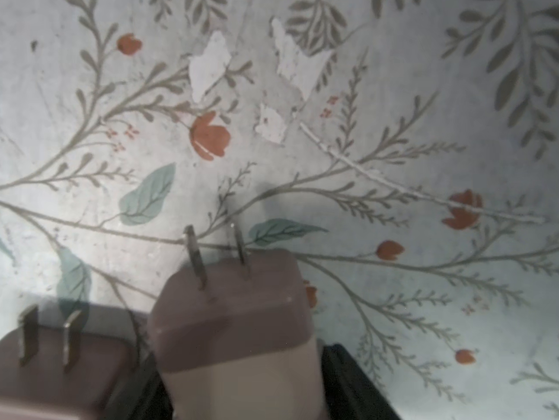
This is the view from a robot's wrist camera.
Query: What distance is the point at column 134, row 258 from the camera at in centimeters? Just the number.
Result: 9.3
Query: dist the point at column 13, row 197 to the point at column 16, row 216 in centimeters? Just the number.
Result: 0.6
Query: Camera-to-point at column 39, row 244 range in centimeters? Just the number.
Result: 9.0
